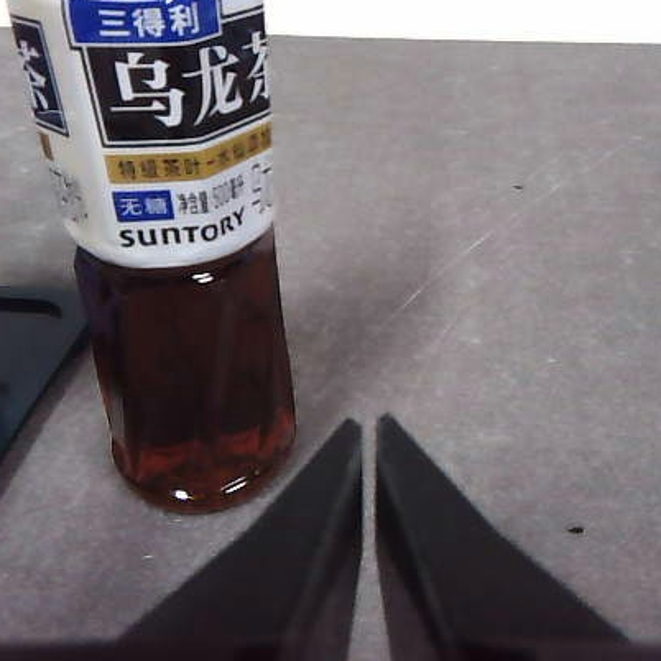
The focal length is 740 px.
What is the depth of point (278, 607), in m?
0.071
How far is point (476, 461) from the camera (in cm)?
26.4
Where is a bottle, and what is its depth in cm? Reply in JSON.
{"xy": [138, 4], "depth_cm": 15.8}
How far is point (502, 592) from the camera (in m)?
0.073
